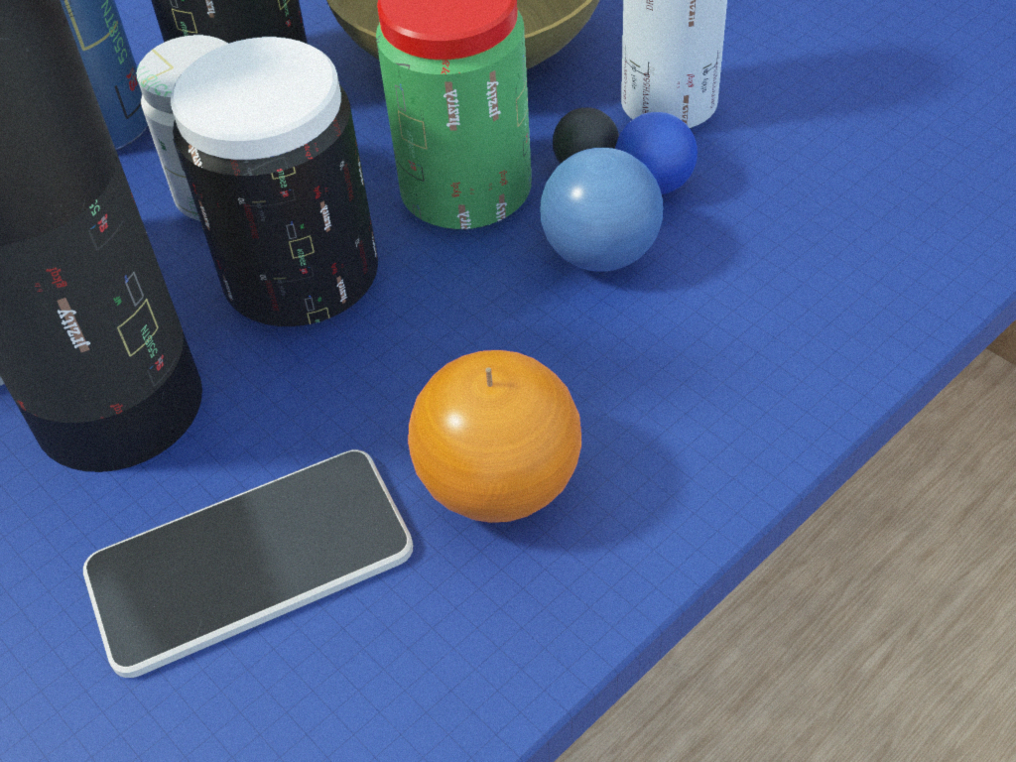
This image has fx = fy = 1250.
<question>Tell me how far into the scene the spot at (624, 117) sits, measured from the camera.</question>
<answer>Around 782 mm</answer>
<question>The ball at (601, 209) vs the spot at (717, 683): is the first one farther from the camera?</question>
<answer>No</answer>
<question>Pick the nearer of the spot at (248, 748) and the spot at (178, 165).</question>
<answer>The spot at (248, 748)</answer>
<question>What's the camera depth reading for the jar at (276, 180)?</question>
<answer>Around 596 mm</answer>
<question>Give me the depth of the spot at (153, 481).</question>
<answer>Around 618 mm</answer>
